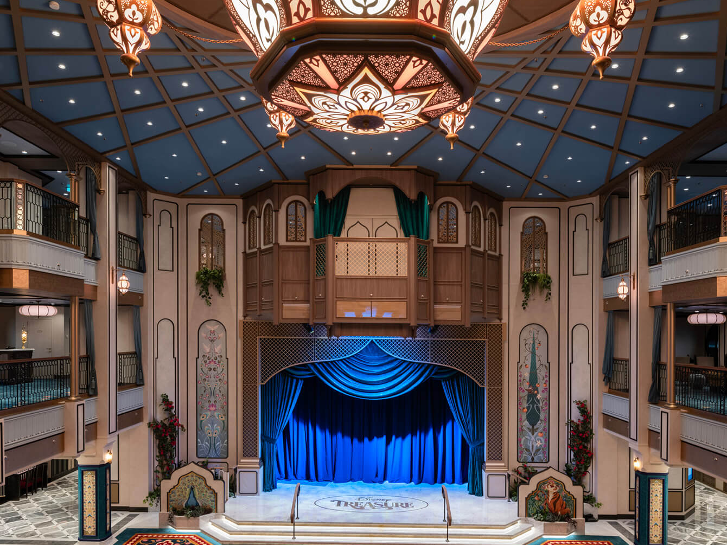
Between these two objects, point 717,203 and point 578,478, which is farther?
point 578,478

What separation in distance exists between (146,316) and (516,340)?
26.4ft

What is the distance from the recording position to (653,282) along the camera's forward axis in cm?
1003

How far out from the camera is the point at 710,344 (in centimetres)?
1619

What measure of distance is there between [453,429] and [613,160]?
283 inches

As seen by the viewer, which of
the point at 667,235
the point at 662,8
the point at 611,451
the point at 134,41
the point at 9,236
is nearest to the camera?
the point at 134,41

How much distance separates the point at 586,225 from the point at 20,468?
11293 millimetres

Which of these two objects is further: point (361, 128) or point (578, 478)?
point (578, 478)

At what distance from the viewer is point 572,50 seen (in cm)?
761

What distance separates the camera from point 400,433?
46.6 ft

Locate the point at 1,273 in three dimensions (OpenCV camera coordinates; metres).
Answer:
(-4.93, 0.01, 7.83)

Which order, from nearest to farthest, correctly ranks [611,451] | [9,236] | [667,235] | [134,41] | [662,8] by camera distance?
[134,41], [662,8], [9,236], [667,235], [611,451]

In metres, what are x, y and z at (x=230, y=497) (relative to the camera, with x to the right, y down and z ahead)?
(-2.85, 4.82, 12.13)

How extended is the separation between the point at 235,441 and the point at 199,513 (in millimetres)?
1865

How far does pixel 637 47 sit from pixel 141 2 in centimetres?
675

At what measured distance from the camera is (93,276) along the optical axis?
10.3 m

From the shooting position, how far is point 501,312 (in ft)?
41.5

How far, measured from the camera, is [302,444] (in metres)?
14.3

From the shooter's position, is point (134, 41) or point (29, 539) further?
point (29, 539)

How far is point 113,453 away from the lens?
11917mm

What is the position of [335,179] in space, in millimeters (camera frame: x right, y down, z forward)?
(-579, -1885, 11762)

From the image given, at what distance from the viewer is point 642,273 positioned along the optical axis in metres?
10.3

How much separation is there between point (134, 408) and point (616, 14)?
1134cm
